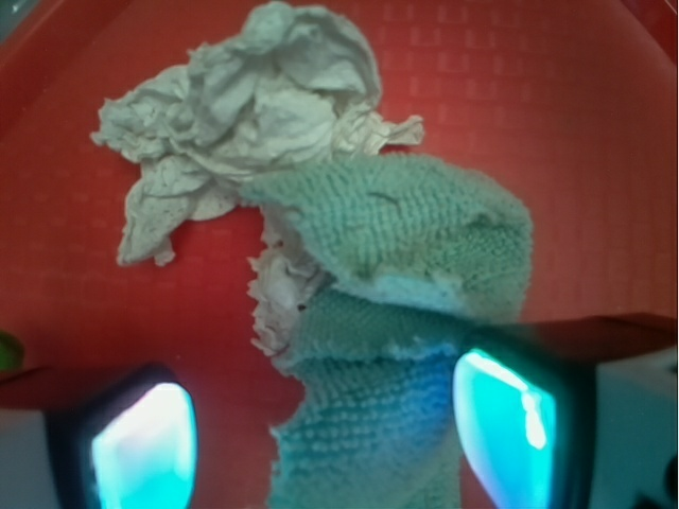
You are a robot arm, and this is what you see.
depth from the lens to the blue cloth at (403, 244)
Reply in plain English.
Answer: The blue cloth at (403, 244) sits 65 mm from the camera.
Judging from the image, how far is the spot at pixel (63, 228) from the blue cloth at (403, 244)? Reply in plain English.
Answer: The straight-line distance between the spot at pixel (63, 228) and the blue cloth at (403, 244) is 106 mm.
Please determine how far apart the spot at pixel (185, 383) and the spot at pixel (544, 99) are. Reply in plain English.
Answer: The real-world distance between the spot at pixel (185, 383) and the spot at pixel (544, 99) is approximately 134 mm.
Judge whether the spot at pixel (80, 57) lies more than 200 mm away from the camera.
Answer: nope
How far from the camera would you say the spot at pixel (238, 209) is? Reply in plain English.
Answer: Measured from the camera, the spot at pixel (238, 209) is 102 mm away.
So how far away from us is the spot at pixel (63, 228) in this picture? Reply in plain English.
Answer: The distance between the lens and the spot at pixel (63, 228) is 106 mm.
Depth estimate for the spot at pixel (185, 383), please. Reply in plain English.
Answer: The spot at pixel (185, 383) has a depth from the camera of 101 mm.
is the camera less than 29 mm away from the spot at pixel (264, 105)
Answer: nope
